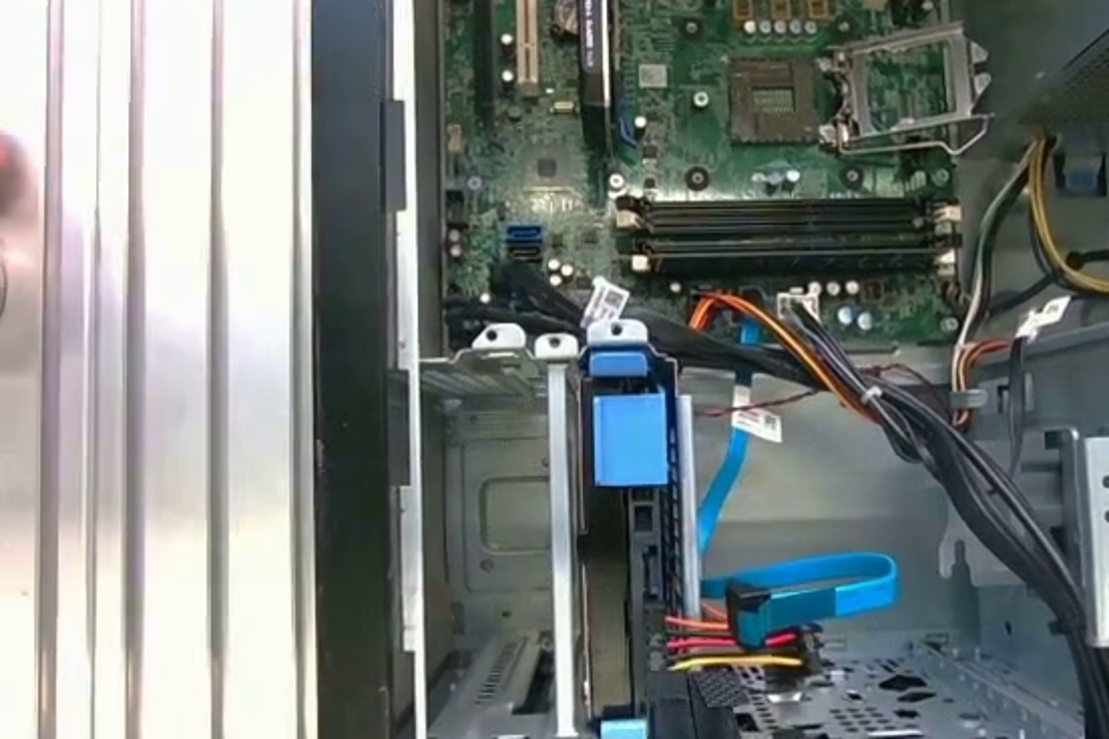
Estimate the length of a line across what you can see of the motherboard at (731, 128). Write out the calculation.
Physical span ≈ 25.0 cm
Endpoints: (445, 128), (983, 128)
Span in pixels = 983 - 445 = 538 px
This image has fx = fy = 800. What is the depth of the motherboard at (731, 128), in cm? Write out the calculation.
Depth = focal length · physical span / span in pixels = 800 · 25.0 / 538 = 37.2 cm
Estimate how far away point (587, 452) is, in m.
0.23
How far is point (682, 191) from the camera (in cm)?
37.9
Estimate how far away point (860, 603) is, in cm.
19.9
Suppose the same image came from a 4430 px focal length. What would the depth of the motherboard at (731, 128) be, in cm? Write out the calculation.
Depth = focal length · physical span / span in pixels = 4430 · 25.0 / 538 = 205.9 cm
